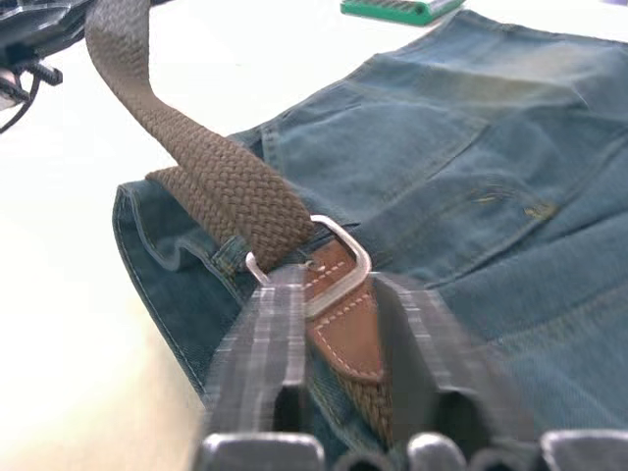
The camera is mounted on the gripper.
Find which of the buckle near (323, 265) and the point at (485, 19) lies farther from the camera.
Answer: The point at (485, 19)
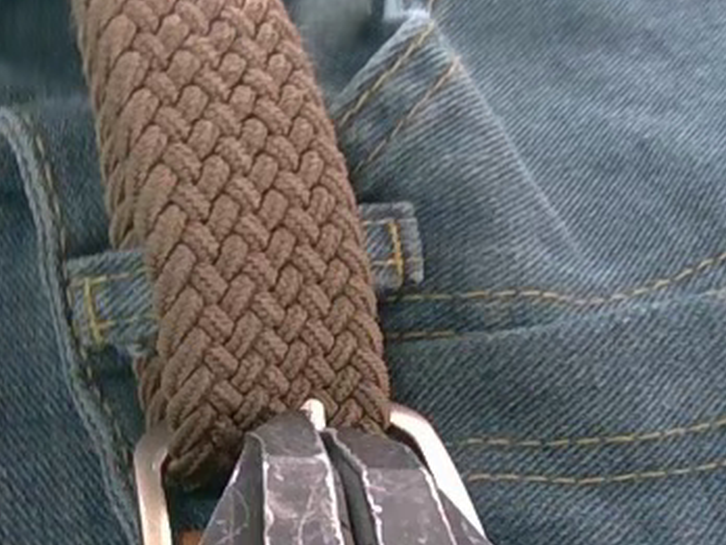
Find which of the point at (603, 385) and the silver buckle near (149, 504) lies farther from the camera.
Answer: The point at (603, 385)
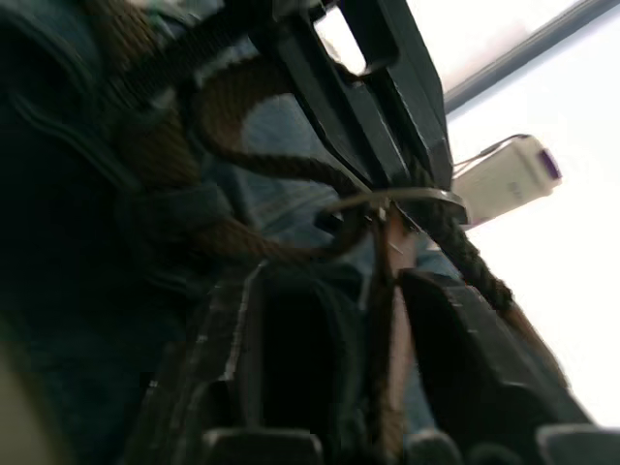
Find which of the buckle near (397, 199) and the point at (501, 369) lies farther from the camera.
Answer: The buckle near (397, 199)
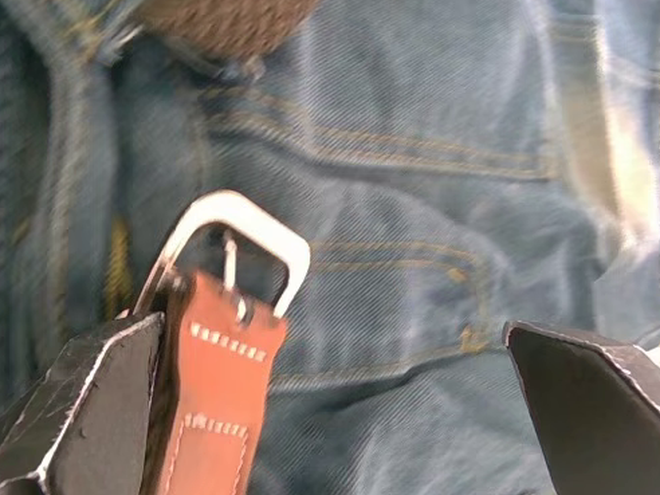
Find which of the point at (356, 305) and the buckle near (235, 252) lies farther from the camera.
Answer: The point at (356, 305)
